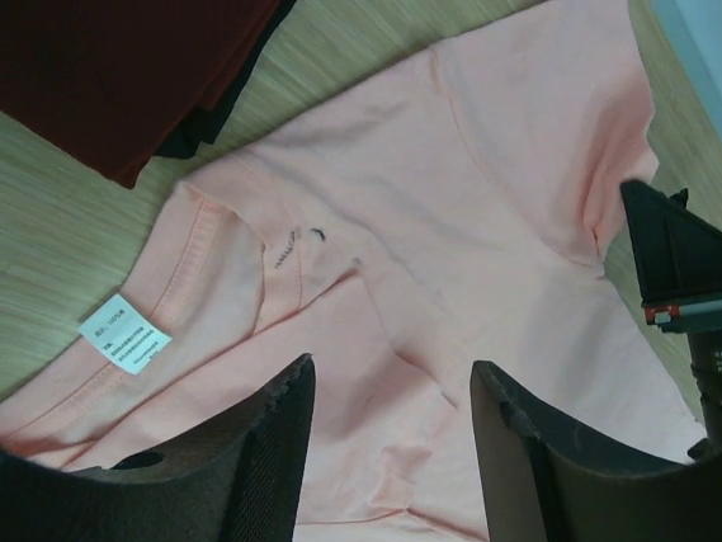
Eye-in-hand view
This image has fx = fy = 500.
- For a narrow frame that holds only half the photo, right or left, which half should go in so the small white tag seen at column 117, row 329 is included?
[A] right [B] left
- [B]
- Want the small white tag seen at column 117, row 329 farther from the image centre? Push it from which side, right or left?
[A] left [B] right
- [B]
